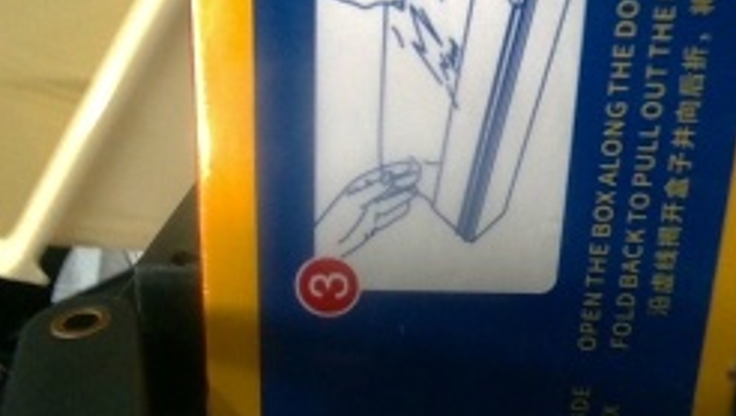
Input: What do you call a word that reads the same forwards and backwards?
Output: It is called a palindrome.
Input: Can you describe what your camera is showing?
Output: A close-up of a blue and yellow package turned on its side, with a line drawing of a hand and a box beside English and Chinese instructions, and a dark object with a metal eyelet at the lower left.
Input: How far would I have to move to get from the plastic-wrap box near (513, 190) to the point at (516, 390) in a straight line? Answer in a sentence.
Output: The estimated distance from the point at (516, 390) to the plastic-wrap box near (513, 190) is 2 cm.
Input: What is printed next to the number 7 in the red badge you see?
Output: The badge says 3, not 7.
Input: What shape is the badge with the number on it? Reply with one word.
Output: Circle
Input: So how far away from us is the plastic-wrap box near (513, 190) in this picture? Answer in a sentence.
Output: The estimated depth of the plastic-wrap box near (513, 190) from the camera is 6 cm.
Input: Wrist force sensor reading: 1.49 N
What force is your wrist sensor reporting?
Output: 1.49 N
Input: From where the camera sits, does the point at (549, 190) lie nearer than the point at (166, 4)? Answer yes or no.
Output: yes
